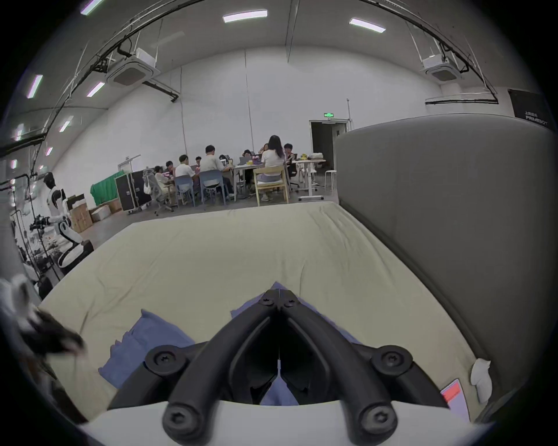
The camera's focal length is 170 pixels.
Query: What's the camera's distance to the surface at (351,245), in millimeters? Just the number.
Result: 640
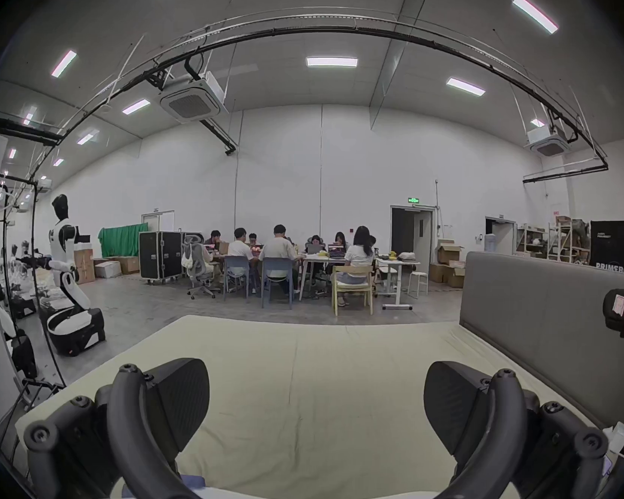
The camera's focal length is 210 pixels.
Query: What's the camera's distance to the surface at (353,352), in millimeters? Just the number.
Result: 945
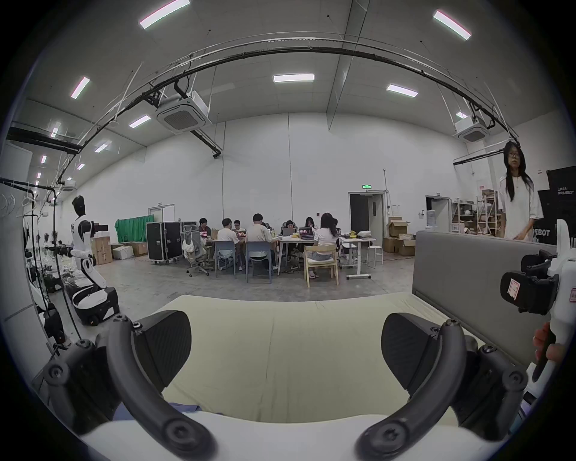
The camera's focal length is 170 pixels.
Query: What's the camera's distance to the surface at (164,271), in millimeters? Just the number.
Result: 3557
